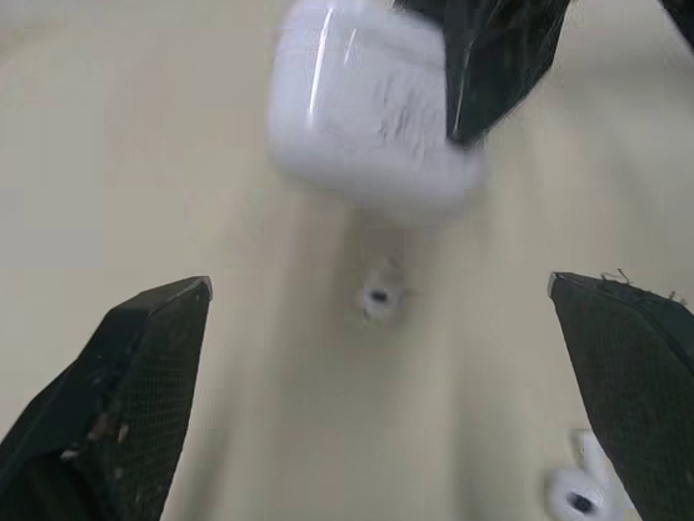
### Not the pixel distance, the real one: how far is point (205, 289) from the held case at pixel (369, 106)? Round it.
0.05m

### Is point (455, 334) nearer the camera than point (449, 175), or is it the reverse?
Point (449, 175)

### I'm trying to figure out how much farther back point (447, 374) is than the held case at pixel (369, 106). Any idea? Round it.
0.08m

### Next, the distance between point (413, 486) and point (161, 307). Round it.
0.11m

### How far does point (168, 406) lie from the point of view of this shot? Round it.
0.08m

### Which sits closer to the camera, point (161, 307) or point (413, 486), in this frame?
Point (161, 307)

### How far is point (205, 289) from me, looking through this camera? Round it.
0.10m

